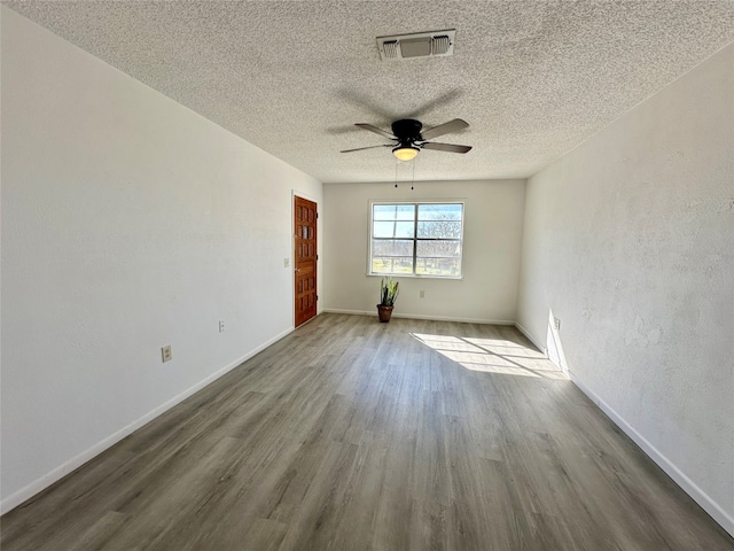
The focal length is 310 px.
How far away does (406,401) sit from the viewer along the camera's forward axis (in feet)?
8.48

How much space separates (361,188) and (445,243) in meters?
1.73

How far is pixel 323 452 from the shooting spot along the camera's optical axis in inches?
76.0

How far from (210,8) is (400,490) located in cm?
251

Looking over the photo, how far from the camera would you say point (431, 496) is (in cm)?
161

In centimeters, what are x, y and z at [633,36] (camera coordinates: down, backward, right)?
(-115, -150, 129)

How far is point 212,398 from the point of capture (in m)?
2.56

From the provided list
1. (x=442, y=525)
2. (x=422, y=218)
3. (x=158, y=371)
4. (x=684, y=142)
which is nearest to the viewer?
(x=442, y=525)

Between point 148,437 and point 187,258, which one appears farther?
point 187,258

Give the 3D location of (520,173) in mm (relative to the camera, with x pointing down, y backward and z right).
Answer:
(-1469, -4492, 2217)

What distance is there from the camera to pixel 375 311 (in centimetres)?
561

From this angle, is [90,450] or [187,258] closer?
[90,450]

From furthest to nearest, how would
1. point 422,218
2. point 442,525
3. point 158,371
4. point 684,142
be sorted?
point 422,218 → point 158,371 → point 684,142 → point 442,525

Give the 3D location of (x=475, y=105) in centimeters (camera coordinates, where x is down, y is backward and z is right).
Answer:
(-126, -230, 80)

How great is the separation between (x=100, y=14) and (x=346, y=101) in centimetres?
136

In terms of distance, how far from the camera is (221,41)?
1612mm

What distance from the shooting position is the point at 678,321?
5.83ft

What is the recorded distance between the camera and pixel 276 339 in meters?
4.05

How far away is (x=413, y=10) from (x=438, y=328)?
13.4ft

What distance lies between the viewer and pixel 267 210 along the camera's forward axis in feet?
12.2

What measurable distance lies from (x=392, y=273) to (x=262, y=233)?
8.35 ft

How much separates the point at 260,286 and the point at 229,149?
1.50 m
